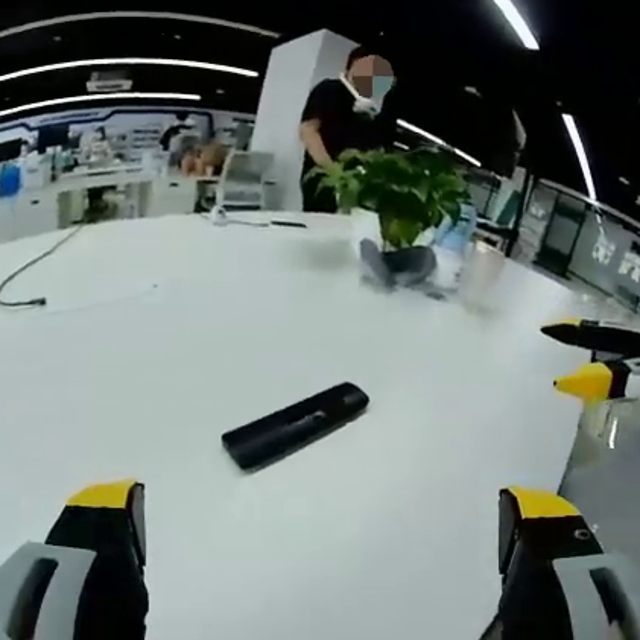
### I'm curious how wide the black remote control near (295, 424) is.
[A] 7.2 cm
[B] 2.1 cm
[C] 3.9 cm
[C]

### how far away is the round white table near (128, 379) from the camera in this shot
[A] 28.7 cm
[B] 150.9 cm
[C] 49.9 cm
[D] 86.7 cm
[A]

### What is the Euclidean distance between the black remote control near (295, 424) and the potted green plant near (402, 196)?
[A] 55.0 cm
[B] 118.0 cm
[A]

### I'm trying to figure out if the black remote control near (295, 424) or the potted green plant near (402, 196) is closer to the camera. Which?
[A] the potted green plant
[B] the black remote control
[B]

